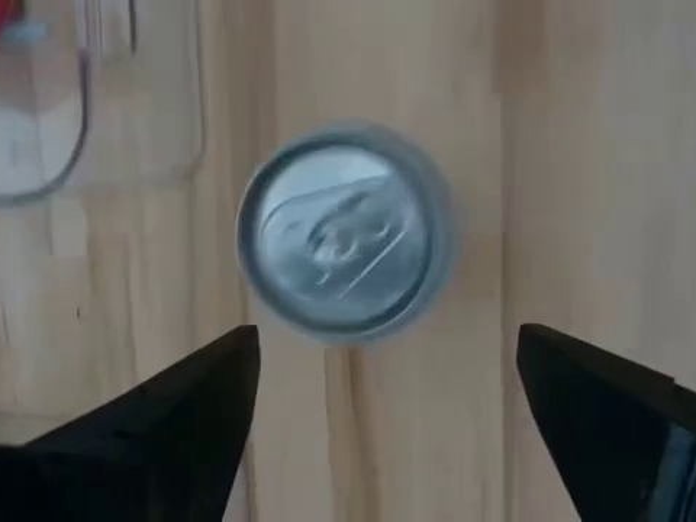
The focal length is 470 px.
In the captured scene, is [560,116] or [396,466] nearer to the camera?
[560,116]

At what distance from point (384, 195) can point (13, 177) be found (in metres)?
0.259

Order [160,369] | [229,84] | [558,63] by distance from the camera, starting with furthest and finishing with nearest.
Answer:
[160,369]
[229,84]
[558,63]

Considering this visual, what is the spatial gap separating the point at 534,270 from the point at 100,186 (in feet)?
0.790

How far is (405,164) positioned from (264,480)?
0.220 meters

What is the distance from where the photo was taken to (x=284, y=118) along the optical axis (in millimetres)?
246

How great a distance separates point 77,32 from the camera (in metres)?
0.259

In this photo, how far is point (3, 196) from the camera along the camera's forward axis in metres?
0.276

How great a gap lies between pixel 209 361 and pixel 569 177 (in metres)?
0.205

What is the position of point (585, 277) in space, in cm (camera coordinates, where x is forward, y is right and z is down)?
(23.1, 11.6, 0.8)

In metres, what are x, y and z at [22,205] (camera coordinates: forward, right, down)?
(0.274, -0.194, -0.033)

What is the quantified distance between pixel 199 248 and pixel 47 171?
4.08 inches

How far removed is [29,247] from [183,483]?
0.271 m

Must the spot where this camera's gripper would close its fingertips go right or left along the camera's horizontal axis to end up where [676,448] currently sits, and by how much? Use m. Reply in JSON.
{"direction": "right", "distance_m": 0.035}

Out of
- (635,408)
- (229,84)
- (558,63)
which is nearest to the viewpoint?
(635,408)

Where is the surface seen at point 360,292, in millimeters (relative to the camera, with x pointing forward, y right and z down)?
(126, 3, 8)

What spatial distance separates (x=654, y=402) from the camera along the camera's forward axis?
0.222ft

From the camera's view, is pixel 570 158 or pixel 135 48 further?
pixel 135 48

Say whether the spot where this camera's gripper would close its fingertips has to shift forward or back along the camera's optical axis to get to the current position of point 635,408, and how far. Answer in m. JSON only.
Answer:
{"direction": "back", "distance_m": 0.041}

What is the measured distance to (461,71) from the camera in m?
0.231

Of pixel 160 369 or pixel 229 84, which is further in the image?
pixel 160 369

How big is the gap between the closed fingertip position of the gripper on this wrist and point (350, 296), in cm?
2.1

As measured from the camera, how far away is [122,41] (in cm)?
25.5

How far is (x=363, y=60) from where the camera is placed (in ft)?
0.777

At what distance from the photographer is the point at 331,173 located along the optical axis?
12.3 cm

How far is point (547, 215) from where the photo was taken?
0.759ft

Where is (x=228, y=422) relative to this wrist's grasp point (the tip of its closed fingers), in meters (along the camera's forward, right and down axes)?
(-0.026, -0.030, 0.009)
